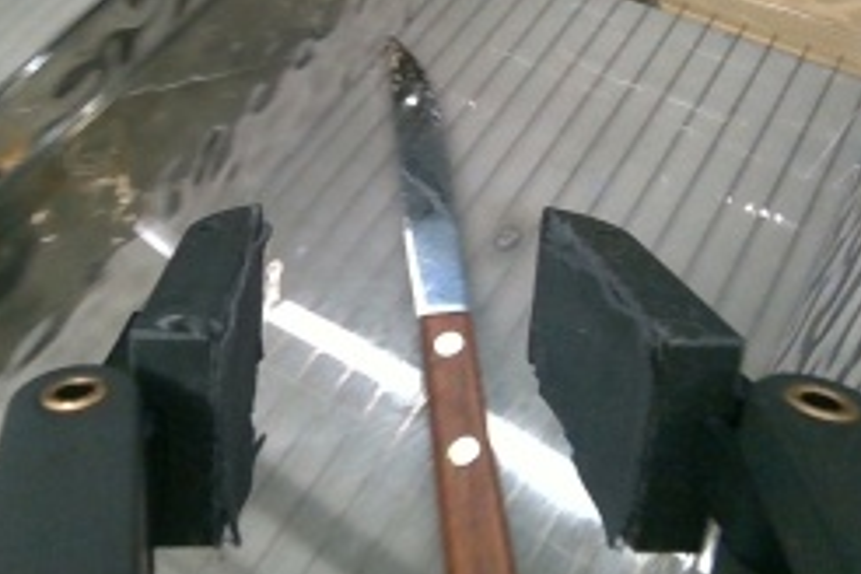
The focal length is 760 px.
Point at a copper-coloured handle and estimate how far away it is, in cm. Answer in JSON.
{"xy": [470, 512], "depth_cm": 17.8}
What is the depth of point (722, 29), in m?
0.256
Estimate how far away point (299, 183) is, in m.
0.240
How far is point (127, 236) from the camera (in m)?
0.197
